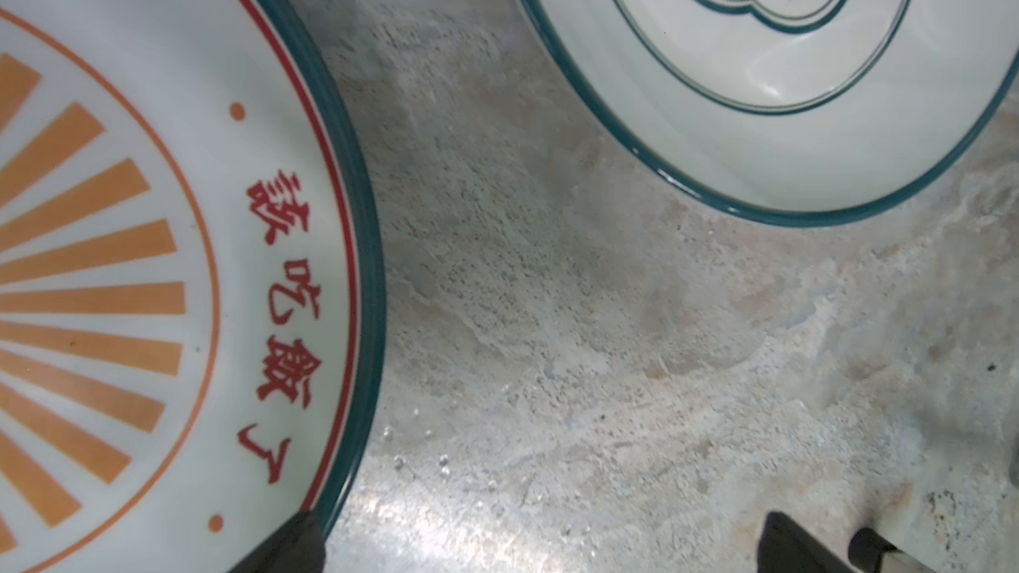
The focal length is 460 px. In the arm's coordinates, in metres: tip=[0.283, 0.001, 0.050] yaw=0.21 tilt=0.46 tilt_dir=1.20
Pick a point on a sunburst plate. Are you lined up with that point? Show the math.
Sunburst plate: pixel (111, 277)
Spot straight below the gripper: (496, 438)
Error right in the picture: about -0.089 m
Error up in the picture: about 0.049 m
Picture right, in the arm's axes = (cos(yaw), sin(yaw)) = (cos(0.21), sin(0.21)) = (0.978, 0.208)
Picture up, in the arm's axes = (-sin(yaw), cos(yaw)) = (-0.208, 0.978)
Move = error right * picture right + error up * picture up = -0.089 * (0.978, 0.208) + 0.049 * (-0.208, 0.978) = (-0.097, 0.029) m
Goal = tip + move = (0.283, 0.001) + (-0.097, 0.029) = (0.186, 0.030) m
Distance to move = sqrt((-0.097)^2 + 0.029^2) = 0.101 m
Lined up (within 0.02 m)? 0.101 >= 0.02, so no
